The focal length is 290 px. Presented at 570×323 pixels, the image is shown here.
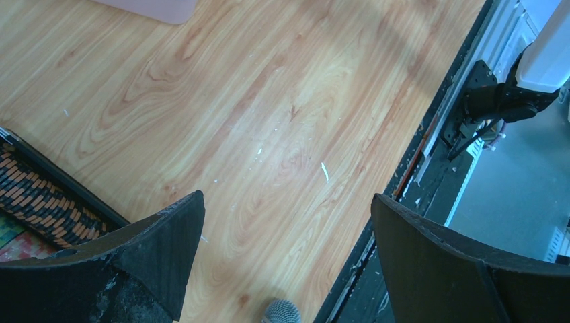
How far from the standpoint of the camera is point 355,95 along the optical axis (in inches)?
18.15

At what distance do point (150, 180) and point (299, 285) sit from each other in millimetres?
248

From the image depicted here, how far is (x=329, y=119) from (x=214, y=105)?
0.17m

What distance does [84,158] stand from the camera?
1.019ft

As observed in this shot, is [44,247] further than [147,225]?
Yes

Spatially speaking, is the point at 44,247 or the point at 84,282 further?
the point at 44,247

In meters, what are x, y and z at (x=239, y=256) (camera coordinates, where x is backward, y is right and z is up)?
(-0.381, -0.067, -0.120)

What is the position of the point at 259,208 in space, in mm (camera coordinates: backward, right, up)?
(-393, -42, -59)

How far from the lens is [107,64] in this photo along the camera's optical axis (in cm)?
32.0

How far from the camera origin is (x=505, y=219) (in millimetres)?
617

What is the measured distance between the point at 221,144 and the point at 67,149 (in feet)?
0.54

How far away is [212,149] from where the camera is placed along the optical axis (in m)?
0.37

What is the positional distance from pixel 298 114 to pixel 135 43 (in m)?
0.22

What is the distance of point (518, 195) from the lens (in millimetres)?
639

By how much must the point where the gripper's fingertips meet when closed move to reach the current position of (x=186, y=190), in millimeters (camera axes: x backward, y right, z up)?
(-205, -125, -15)

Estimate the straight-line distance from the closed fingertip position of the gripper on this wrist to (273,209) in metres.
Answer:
0.26

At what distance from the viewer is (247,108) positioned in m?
0.39

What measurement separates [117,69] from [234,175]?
0.18 meters

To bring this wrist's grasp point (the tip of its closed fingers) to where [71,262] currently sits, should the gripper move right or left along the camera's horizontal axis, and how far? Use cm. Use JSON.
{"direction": "left", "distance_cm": 4.4}

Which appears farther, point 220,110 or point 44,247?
point 220,110

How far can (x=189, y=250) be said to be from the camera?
12.6 centimetres

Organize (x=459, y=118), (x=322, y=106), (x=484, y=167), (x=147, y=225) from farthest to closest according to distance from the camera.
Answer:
(x=484, y=167) > (x=459, y=118) > (x=322, y=106) > (x=147, y=225)

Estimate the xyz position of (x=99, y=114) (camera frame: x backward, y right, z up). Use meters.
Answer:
(-0.317, -0.210, 0.055)

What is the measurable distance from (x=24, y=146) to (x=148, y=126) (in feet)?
0.37

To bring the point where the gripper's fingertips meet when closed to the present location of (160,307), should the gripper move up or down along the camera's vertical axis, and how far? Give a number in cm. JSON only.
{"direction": "down", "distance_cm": 3.2}

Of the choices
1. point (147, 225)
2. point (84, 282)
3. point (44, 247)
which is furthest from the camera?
point (44, 247)

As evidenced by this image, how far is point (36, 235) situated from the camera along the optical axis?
0.27m
